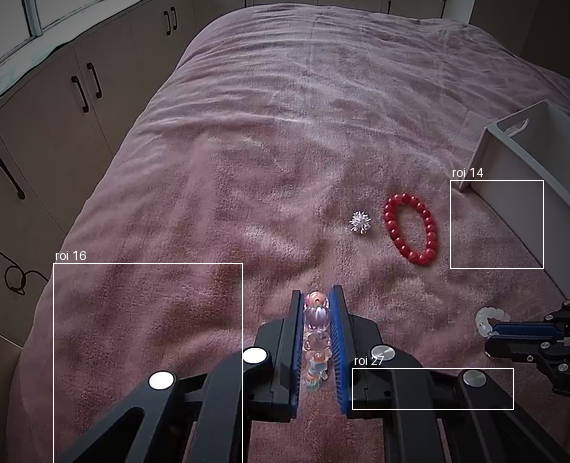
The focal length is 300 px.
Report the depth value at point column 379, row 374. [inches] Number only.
2.9

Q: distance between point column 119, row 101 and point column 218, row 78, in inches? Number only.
28.5

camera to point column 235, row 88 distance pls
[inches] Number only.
15.5

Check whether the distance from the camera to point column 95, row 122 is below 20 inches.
nope

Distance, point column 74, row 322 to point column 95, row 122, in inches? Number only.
32.8

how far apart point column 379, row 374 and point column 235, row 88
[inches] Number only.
16.3

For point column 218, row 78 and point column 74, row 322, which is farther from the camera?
point column 218, row 78

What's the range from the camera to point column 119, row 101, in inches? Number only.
34.9

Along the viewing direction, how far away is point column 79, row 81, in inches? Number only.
25.2

